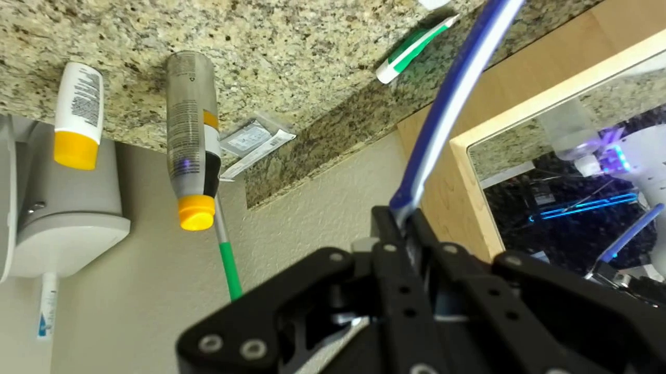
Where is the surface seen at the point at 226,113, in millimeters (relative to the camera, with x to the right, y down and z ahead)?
(-154, -109, 553)

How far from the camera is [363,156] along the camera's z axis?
1.803ft

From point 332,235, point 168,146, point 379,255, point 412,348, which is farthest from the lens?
point 332,235

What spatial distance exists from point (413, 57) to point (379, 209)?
39.6cm

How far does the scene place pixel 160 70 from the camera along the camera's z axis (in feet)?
1.485

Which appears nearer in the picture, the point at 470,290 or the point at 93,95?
the point at 470,290

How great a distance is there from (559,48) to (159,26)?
0.403 metres

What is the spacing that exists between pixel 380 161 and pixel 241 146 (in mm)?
242

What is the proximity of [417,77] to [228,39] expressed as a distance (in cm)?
24.4

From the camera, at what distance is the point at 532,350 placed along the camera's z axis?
7.5 cm

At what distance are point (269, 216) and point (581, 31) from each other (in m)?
0.490

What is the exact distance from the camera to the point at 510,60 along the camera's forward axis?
1.310 feet

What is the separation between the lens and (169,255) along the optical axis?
844mm

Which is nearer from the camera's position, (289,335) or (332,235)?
(289,335)

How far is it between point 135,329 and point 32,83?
61.7 cm

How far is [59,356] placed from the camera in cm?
106.2

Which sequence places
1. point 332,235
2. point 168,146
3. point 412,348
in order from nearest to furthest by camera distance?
1. point 412,348
2. point 168,146
3. point 332,235

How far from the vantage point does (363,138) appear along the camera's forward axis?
547 mm

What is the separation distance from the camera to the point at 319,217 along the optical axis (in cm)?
58.1

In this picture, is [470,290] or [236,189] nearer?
[470,290]

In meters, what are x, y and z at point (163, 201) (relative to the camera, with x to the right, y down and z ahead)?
(-0.408, 0.031, 0.920)

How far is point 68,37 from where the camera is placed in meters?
0.386

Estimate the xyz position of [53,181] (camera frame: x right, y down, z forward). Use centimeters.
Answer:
(-65.7, -1.9, 90.0)
